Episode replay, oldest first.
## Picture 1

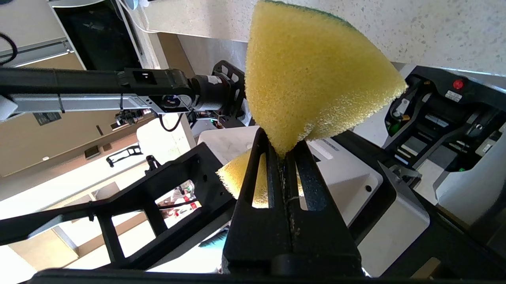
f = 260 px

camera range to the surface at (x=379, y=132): 108.6 centimetres
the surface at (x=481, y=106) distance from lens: 79.5 centimetres
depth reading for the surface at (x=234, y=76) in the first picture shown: 64.0 centimetres
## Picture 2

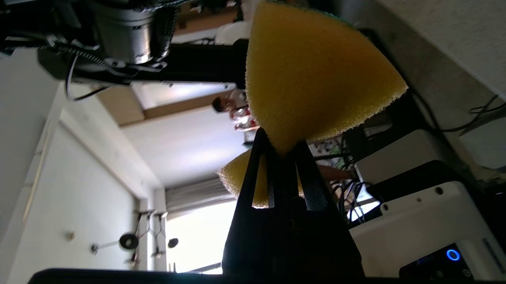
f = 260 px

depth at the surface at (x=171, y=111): 366.3 centimetres
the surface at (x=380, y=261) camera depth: 23.6 centimetres
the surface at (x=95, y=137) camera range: 310.3 centimetres
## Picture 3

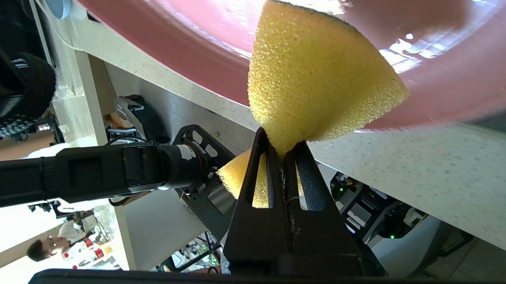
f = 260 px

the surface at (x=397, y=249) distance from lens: 95.7 centimetres
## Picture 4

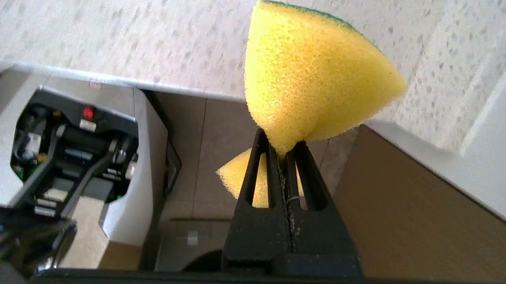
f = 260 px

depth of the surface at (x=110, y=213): 89.4 centimetres
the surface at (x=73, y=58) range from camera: 12.8 centimetres
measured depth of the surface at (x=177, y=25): 13.0 centimetres
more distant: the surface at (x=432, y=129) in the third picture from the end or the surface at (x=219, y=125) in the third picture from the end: the surface at (x=219, y=125) in the third picture from the end
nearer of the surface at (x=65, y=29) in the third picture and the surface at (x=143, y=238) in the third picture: the surface at (x=65, y=29) in the third picture
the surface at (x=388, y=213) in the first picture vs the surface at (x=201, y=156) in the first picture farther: the surface at (x=388, y=213) in the first picture
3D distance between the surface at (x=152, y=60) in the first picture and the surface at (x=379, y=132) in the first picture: 110.2 centimetres
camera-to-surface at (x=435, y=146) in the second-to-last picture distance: 24.2 centimetres
